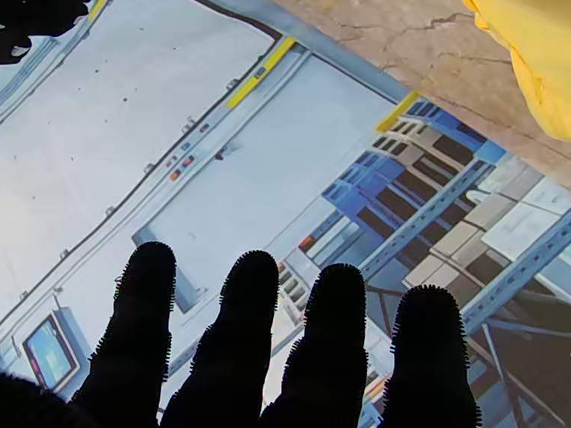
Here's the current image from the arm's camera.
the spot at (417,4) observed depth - 15.5 in.
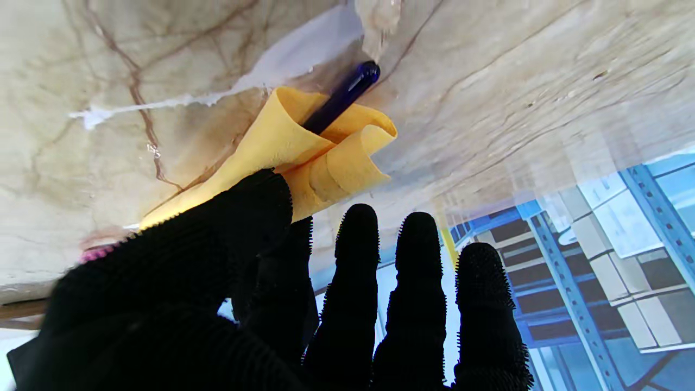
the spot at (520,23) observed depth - 3.2 in.
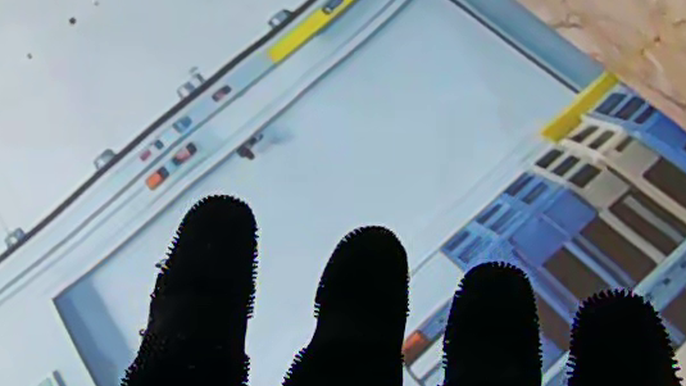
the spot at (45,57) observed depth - 25.7 in.
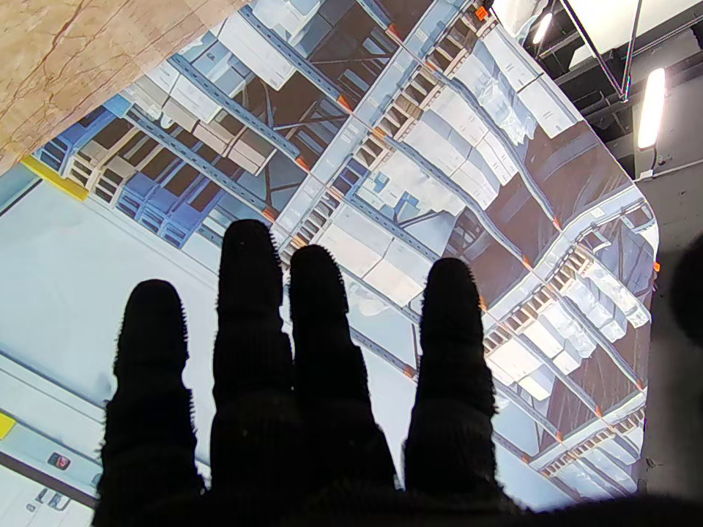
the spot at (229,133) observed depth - 20.1 in.
